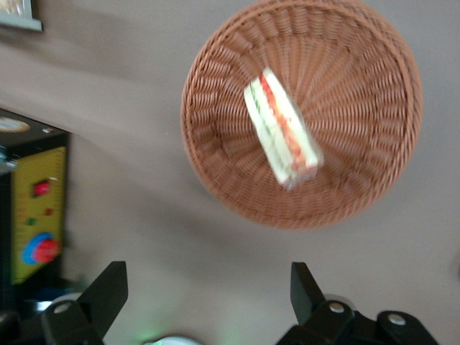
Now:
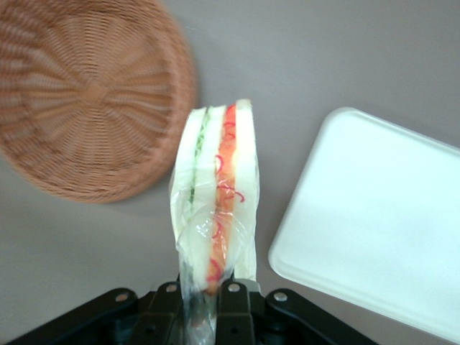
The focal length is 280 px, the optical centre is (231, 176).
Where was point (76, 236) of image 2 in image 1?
[258, 249]
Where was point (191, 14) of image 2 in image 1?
[403, 26]
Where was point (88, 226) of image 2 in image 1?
[270, 240]
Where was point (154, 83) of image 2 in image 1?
[356, 106]
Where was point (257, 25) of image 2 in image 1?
out of view
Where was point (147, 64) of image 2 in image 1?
[350, 87]
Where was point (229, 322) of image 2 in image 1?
on the gripper
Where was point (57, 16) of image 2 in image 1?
[255, 45]
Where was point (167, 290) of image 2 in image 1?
on the gripper
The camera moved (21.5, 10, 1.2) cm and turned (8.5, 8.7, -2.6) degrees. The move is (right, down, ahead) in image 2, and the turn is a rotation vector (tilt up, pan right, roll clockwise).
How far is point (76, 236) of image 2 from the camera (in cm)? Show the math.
In image 1: (258, 249)
Lens distortion: small
Corrected for the turn = (258, 249) rotated by (-8.5, -8.7, 2.6) degrees = (211, 296)
Disparity in x = 211 − 76 = 135 px
Pixels from centre = 211 − 231 = -20 px
Depth = (focal length × move right − pixels from centre × move ahead) / disparity = (280 × 21.5 − (-20) × 1.2) / 135 = (6020 − (-24)) / 135 = 6044 / 135 = 44.8 cm
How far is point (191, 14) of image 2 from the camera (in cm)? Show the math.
In image 1: (403, 26)
Lens distortion: small
Corrected for the turn = (403, 26) rotated by (-8.5, -8.7, 2.6) degrees = (346, 90)
Disparity in x = 346 − 191 = 155 px
Pixels from centre = 346 − 231 = 115 px
Depth = (focal length × move right − pixels from centre × move ahead) / disparity = (280 × 21.5 − 115 × 1.2) / 155 = (6020 − 138) / 155 = 5882 / 155 = 37.9 cm
